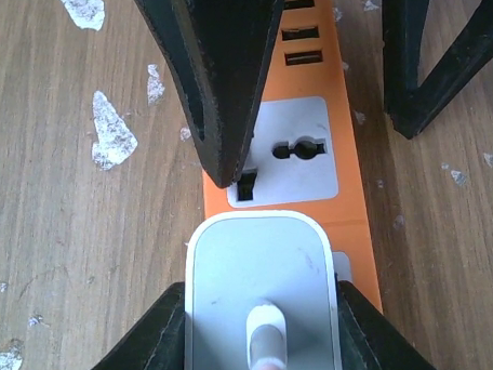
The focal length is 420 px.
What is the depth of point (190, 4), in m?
0.071
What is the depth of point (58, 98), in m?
0.174
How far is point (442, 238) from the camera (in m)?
0.153
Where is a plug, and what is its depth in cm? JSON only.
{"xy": [258, 262], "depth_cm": 7.8}
